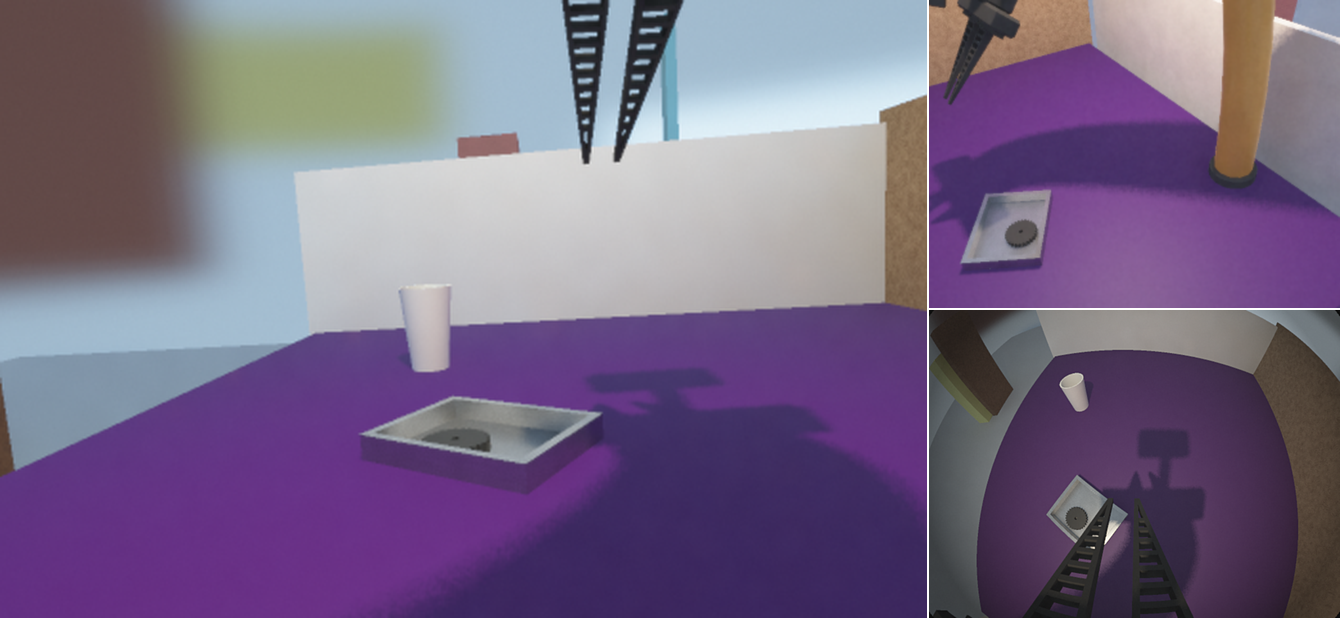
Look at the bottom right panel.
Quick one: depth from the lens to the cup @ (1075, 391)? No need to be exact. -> It's about 36 cm away.
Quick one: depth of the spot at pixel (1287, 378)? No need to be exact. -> It's about 33 cm away.
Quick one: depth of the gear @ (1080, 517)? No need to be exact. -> It's about 31 cm away.
